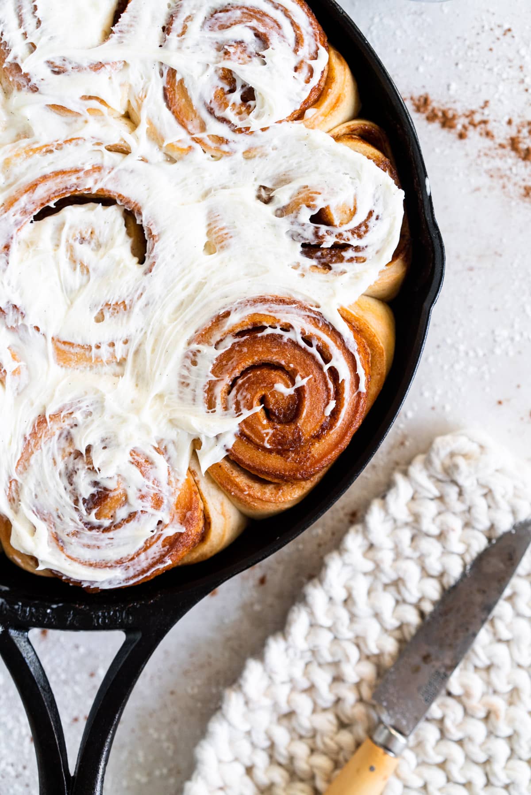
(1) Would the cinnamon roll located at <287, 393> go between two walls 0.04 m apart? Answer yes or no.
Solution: no
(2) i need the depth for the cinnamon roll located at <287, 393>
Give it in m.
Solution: 0.441
